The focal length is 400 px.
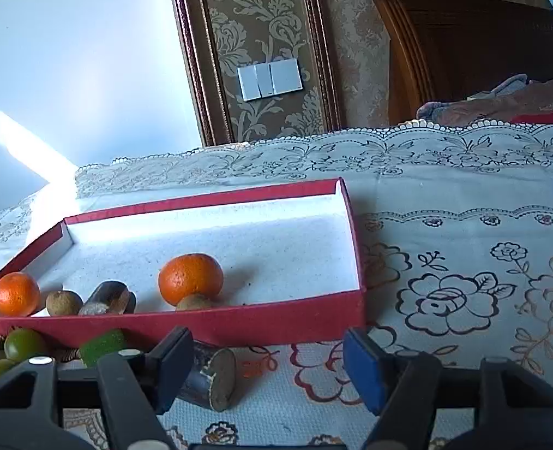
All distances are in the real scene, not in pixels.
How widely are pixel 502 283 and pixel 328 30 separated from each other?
1036 mm

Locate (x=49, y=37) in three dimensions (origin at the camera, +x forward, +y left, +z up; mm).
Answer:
(807, 551, 464)

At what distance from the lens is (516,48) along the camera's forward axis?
140.8 centimetres

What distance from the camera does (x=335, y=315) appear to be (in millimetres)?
219

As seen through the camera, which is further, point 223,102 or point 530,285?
point 223,102

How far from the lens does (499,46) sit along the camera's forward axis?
1.350 metres

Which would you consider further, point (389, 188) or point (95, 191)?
point (95, 191)

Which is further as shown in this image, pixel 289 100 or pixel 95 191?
pixel 289 100

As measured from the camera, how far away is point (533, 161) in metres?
0.436

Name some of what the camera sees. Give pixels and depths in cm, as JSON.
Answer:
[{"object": "red-walled tray", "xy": [280, 321], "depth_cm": 22.1}]

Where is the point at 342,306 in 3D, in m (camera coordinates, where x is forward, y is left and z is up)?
(0.216, -0.036, -0.044)

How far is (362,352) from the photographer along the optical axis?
0.106 metres

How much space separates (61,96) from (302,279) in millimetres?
873

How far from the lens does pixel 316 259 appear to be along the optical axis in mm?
314

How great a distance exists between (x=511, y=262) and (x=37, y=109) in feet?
3.321

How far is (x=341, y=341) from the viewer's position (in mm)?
228

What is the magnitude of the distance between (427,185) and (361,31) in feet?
3.117

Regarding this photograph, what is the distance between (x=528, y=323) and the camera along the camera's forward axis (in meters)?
0.200
